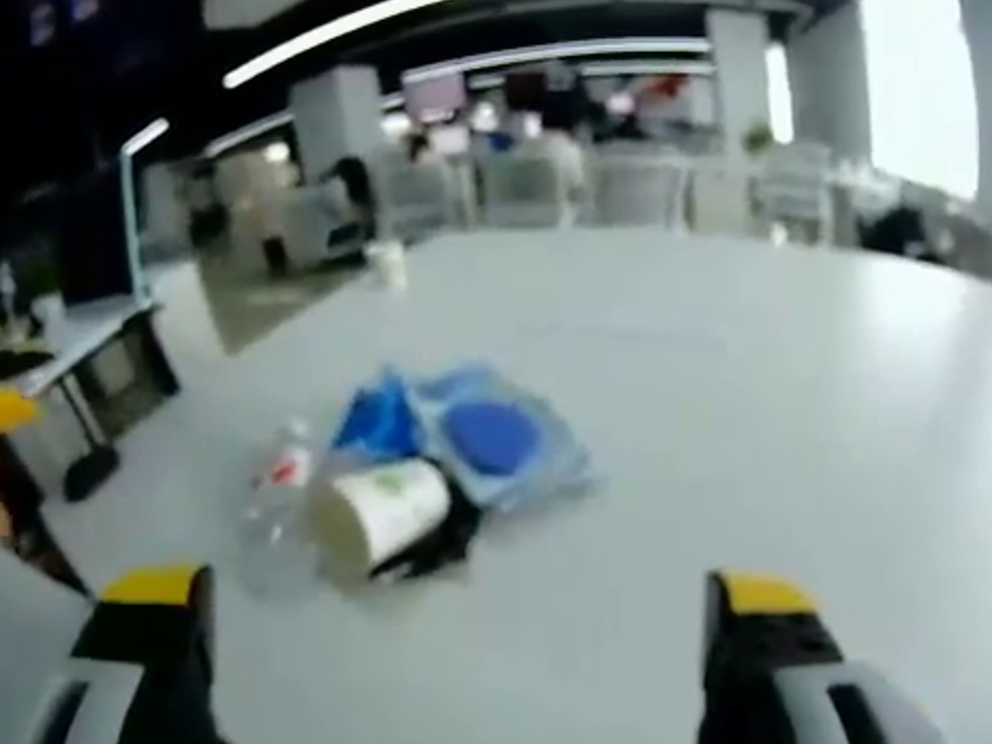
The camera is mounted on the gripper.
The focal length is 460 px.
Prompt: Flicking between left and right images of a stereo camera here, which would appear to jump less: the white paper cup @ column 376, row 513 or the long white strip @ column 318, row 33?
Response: The long white strip.

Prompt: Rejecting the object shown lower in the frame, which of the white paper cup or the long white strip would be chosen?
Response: The long white strip.

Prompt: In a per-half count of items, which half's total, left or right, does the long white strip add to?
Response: Left.

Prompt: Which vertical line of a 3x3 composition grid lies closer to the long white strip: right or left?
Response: Left.

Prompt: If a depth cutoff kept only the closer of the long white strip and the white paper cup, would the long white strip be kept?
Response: No.

